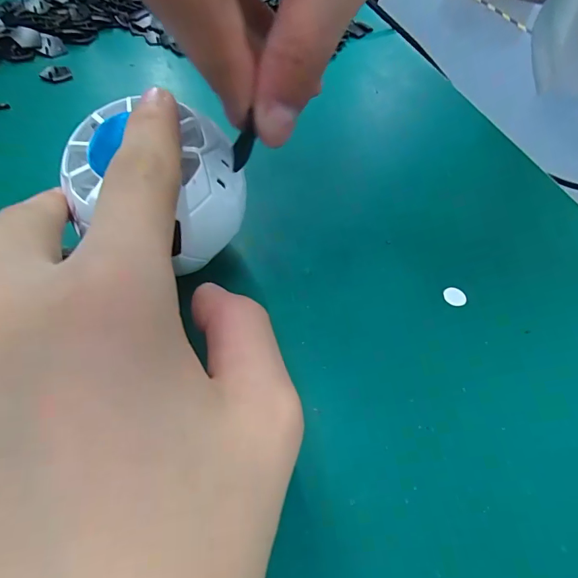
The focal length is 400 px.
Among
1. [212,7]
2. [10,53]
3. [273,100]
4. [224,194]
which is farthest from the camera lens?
[10,53]

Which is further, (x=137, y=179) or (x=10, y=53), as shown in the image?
(x=10, y=53)

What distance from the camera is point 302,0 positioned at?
0.341ft

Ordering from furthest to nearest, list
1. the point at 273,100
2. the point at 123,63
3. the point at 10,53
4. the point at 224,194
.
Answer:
1. the point at 123,63
2. the point at 10,53
3. the point at 224,194
4. the point at 273,100

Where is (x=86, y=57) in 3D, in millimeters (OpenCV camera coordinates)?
(-151, -172, 295)

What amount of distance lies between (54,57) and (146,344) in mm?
302

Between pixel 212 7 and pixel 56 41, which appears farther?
pixel 56 41

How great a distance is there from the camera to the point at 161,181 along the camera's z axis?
0.327ft

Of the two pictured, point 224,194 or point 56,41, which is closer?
point 224,194

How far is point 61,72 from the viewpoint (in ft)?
0.870

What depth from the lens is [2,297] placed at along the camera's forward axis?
2.76 inches

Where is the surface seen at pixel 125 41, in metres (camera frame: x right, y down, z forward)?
(-0.130, -0.197, 0.316)

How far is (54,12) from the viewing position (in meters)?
0.309

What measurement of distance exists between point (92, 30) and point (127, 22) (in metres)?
0.031

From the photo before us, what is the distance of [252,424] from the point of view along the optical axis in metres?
0.083

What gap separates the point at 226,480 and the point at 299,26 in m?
0.111

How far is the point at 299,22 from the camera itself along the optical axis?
10.5 centimetres

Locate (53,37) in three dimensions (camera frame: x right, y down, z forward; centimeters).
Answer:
(-16.8, -17.9, 28.3)

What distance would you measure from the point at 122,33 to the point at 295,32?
285 mm

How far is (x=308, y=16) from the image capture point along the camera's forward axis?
10.4 cm

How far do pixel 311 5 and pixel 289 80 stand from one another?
0.018 m

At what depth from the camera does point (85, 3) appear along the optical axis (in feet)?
1.060

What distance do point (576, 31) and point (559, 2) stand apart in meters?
0.021
